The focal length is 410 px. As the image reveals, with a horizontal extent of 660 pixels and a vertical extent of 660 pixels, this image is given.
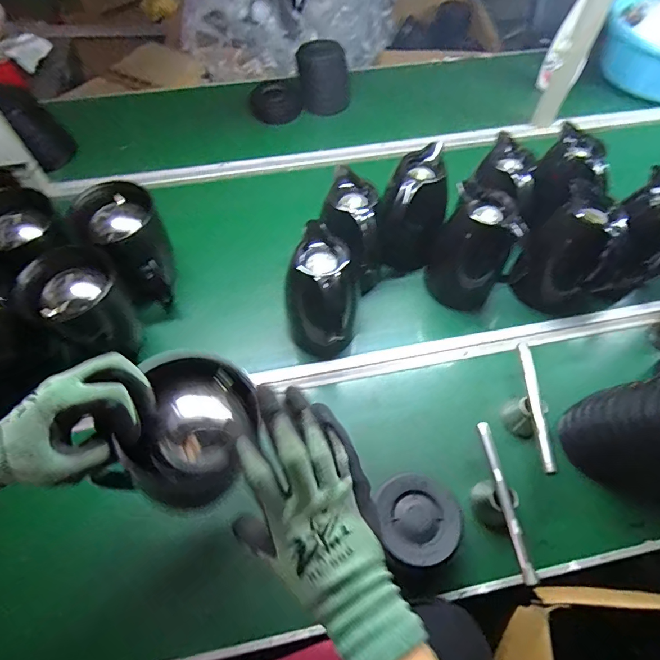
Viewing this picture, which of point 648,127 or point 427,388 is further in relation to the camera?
point 648,127

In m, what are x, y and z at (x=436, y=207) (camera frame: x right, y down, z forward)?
(0.190, -0.219, 0.738)

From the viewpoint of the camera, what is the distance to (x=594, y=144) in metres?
0.73

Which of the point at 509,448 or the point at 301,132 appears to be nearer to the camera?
the point at 509,448

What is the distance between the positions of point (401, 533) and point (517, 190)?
22.30 inches

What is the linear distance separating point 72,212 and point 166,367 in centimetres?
45.2

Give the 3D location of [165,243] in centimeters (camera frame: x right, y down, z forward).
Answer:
(-27.3, -14.4, 68.6)

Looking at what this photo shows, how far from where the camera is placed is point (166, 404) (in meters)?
0.40

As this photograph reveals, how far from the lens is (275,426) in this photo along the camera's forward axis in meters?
0.30

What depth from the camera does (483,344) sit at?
740mm

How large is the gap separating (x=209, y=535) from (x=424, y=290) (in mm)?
563

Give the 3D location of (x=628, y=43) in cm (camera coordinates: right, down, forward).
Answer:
(78.0, -75.1, 108.4)

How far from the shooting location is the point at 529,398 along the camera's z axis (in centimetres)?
63.2

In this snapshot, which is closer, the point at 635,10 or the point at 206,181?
the point at 206,181

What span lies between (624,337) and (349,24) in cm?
130.6

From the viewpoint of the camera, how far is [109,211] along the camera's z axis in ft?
2.23

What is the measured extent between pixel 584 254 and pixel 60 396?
752 millimetres

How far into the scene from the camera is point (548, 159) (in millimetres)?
739

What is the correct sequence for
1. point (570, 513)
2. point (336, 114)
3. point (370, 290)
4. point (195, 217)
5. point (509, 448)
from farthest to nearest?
point (336, 114)
point (195, 217)
point (370, 290)
point (509, 448)
point (570, 513)

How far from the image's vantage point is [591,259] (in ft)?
2.26

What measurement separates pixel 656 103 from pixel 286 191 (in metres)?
1.03

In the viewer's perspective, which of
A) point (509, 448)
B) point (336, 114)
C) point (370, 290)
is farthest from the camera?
point (336, 114)

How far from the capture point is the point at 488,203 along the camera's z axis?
2.185ft
